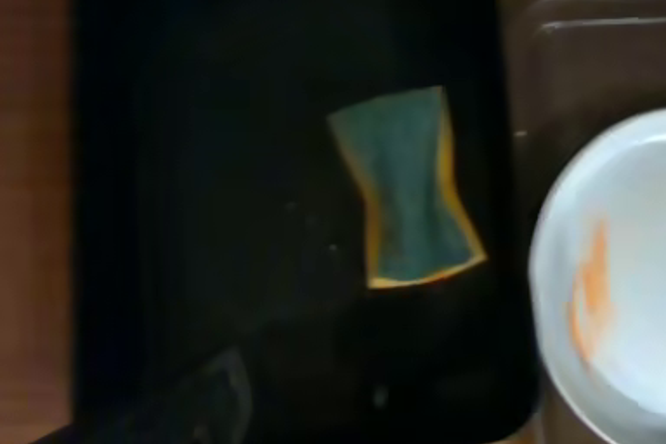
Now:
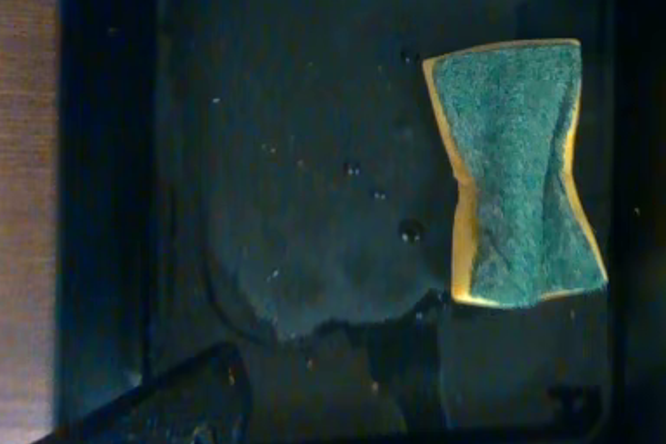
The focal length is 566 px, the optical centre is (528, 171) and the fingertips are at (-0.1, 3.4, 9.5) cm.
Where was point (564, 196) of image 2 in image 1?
[441, 199]
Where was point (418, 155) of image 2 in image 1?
[337, 187]
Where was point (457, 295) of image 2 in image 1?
[372, 284]
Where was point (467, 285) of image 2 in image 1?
[379, 275]
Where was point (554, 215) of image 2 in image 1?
[434, 214]
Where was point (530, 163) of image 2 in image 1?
[411, 177]
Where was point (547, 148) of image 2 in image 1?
[423, 165]
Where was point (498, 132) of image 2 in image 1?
[385, 158]
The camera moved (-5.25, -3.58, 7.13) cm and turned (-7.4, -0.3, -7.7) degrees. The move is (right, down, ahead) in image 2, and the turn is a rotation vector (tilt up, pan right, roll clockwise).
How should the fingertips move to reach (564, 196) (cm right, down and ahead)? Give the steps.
Match in image 1: (441, 199)
Lens distortion: small
With the camera's turn undone = (441, 199) rotated by (7.4, 0.3, 7.7) degrees = (446, 114)
Shift in x = 446 - 564 = -118 px
Pixels from centre = 446 - 528 = -82 px
Depth = (focal length * move right - pixels from centre * move ahead) / shift = (566 * (-5.25) - (-82) * 7.13) / (-118) = (-2971.5 - (-584.66)) / (-118) = -2386.84 / (-118) = 20.2 cm
Right of the camera = (x - centre x) * depth / focal length = (564 - 528) * 20.2 / 566 = 1.3 cm
Down from the camera = (y - centre y) * depth / focal length = (196 - 171) * 20.2 / 566 = 0.9 cm
From the fingertips = (right, down, depth) - fingertips = (1.3, 0.9, 20.2) - (-0.1, 3.4, 9.5) = (1.4, -2.5, 10.7) cm
Would the fingertips close on that exact spot? no
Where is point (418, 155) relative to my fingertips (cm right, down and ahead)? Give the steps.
Match in image 1: (337, 187)
Lens distortion: small
With the camera's turn undone = (337, 187) rotated by (7.4, 0.3, 7.7) degrees = (343, 88)
Shift in x = 343 - 418 = -75 px
Pixels from centre = 343 - 528 = -185 px
Depth = (focal length * move right - pixels from centre * move ahead) / shift = (566 * (-5.25) - (-185) * 7.13) / (-75) = (-2971.5 - (-1319.05)) / (-75) = -1652.45 / (-75) = 22.0 cm
Right of the camera = (x - centre x) * depth / focal length = (418 - 528) * 22.0 / 566 = -4.3 cm
Down from the camera = (y - centre y) * depth / focal length = (155 - 171) * 22.0 / 566 = -0.6 cm
From the fingertips = (right, down, depth) - fingertips = (-4.3, -0.6, 22.0) - (-0.1, 3.4, 9.5) = (-4.2, -4.0, 12.5) cm
Would the fingertips close on that exact spot? no
